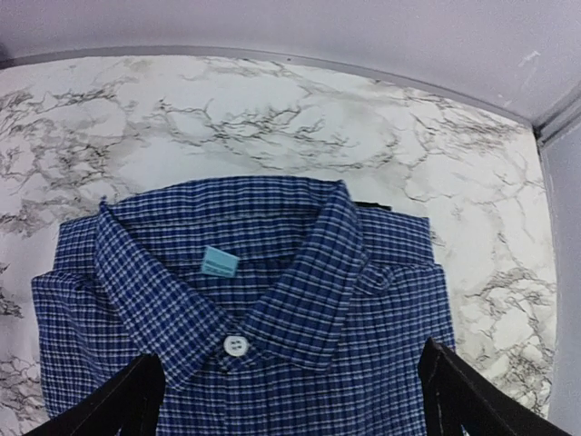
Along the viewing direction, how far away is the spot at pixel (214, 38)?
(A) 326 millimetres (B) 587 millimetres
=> (A)
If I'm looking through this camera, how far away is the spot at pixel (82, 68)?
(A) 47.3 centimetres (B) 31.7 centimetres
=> (B)
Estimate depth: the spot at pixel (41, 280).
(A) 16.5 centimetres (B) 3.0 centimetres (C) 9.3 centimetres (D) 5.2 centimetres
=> (A)
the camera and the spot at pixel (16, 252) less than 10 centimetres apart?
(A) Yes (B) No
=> (B)
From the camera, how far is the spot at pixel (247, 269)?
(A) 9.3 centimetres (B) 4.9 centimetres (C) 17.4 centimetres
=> (C)
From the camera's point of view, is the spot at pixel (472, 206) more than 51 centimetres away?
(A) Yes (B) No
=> (B)
